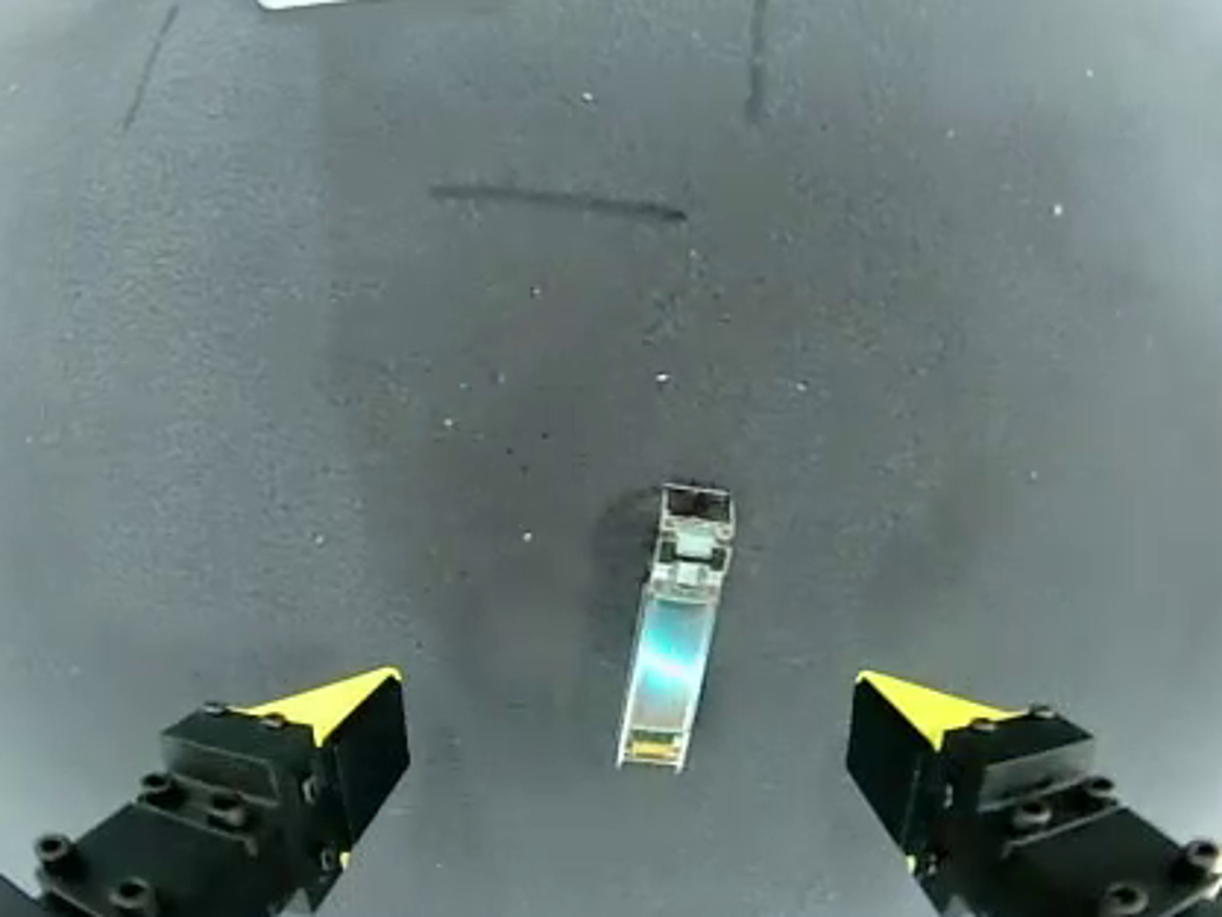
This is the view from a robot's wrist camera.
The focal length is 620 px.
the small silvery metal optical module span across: 15 mm.
